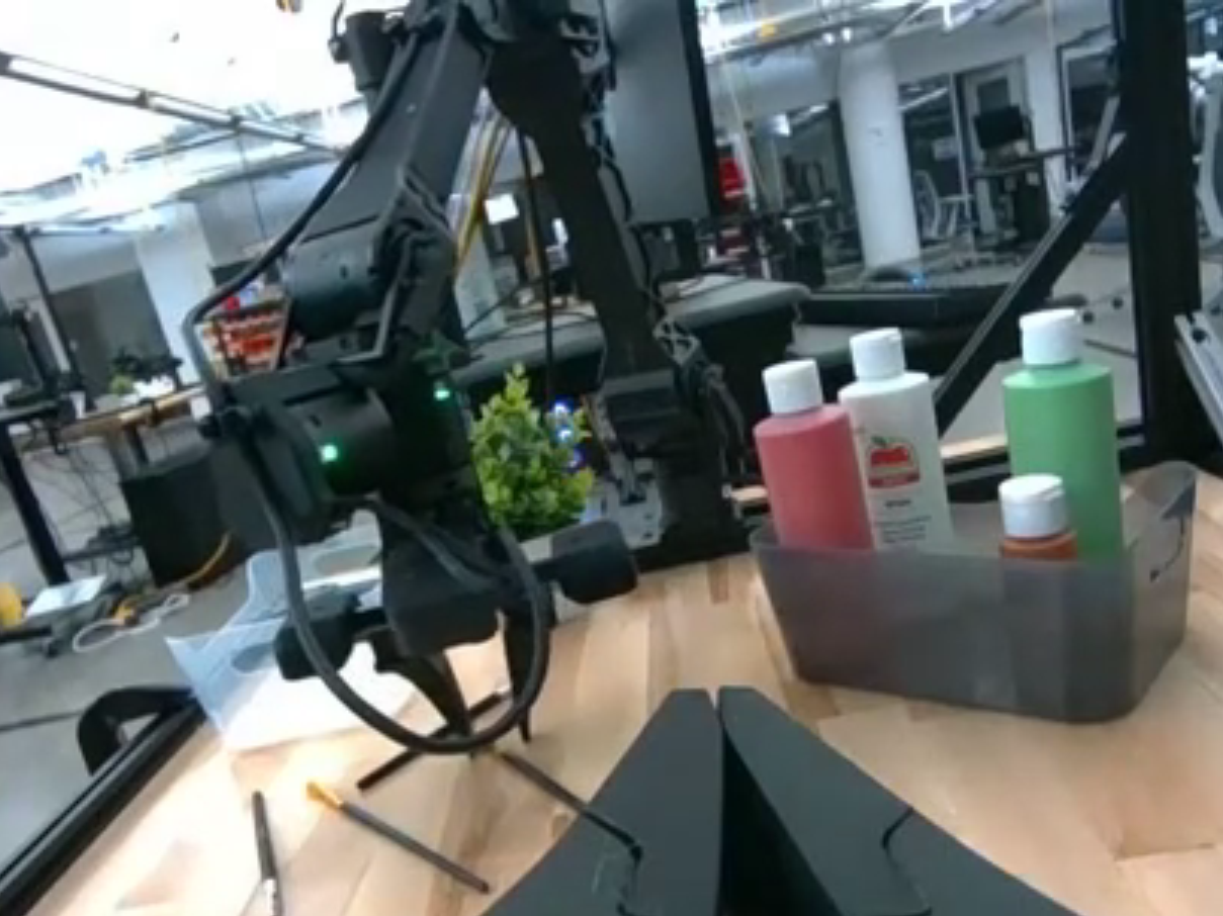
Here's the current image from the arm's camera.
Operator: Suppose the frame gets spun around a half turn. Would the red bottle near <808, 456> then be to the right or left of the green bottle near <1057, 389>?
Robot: Right
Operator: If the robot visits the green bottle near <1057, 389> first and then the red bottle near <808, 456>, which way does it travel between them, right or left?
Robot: Left
